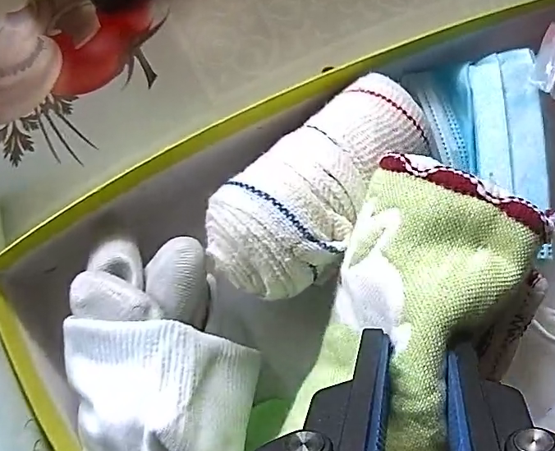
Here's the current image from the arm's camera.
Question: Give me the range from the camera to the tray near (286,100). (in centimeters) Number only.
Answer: 16.4

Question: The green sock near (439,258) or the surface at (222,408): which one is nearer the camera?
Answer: green sock near (439,258)

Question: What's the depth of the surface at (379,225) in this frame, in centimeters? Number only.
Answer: 12.4

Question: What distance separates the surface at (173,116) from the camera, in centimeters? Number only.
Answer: 19.7

